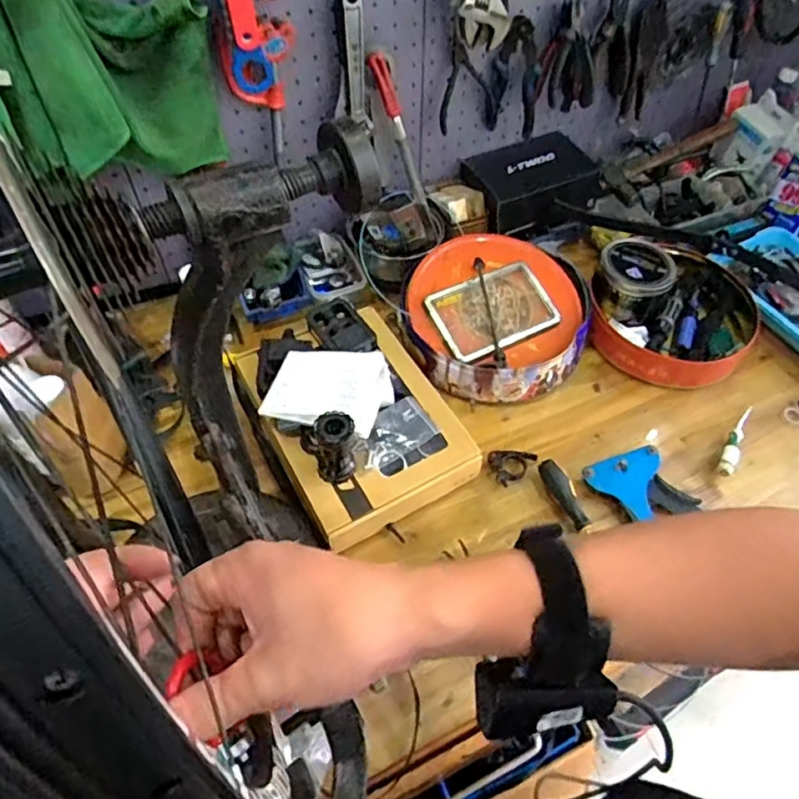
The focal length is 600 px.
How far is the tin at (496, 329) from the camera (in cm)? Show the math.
Endpoints: (402, 318), (590, 318)
Real size: about 29.0 cm
Apparent size = 590 - 402 = 188 px
Depth = focal length * real size / apparent size = 600 * 29.0 / 188 = 92.6 cm
